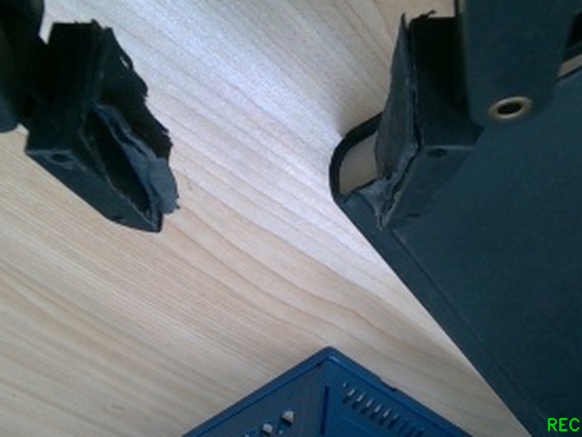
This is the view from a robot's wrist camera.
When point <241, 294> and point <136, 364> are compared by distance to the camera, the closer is point <241, 294>.
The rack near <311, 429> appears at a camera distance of twenty-one centimetres.
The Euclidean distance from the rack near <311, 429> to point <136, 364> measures twelve centimetres.
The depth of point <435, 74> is seven centimetres.
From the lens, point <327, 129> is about sixteen centimetres away.
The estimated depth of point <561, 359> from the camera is sixteen centimetres.
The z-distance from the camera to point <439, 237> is fourteen centimetres.
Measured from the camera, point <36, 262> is twenty-three centimetres away.
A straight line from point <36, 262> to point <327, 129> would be seventeen centimetres long.
